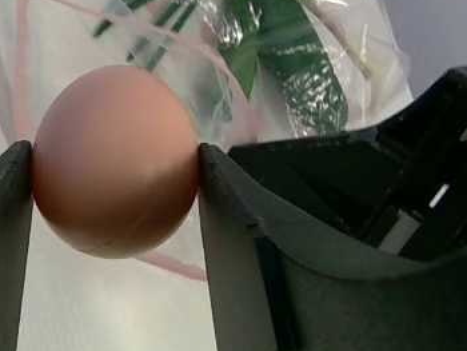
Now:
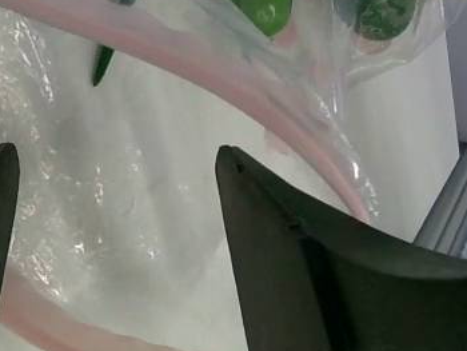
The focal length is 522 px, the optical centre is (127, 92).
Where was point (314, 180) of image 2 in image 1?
hidden
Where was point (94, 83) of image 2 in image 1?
moved
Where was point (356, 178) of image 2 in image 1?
hidden
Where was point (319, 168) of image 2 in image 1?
hidden
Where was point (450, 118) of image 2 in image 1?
hidden
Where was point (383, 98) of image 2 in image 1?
hidden
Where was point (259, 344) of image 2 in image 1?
on the gripper
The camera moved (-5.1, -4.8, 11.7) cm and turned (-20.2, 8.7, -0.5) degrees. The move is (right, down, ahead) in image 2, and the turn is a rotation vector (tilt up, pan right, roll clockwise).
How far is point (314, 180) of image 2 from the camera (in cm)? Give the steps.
In image 1: hidden, so can't triangulate
Depth ≈ 30.8 cm
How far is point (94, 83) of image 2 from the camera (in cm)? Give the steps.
In image 1: it moved, so can't triangulate
Depth ≈ 18.3 cm
